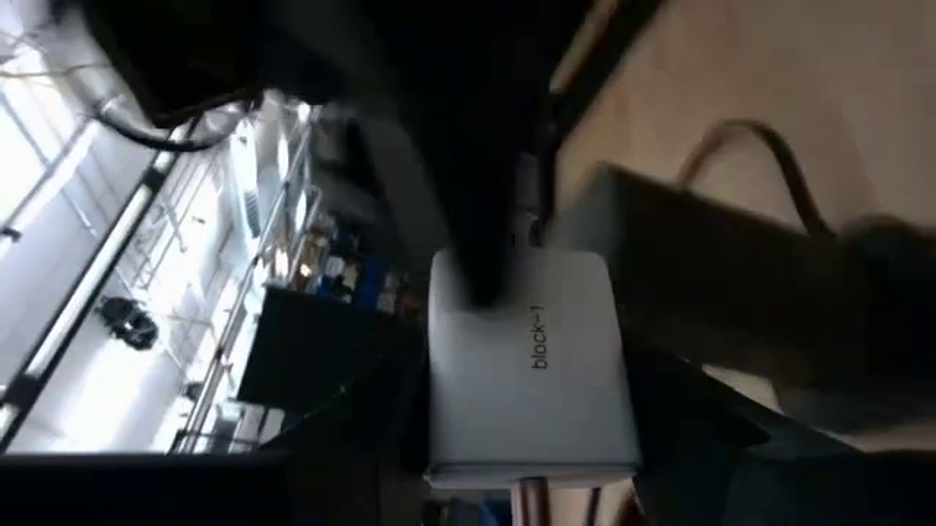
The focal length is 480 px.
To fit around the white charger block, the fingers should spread 3.6 cm.
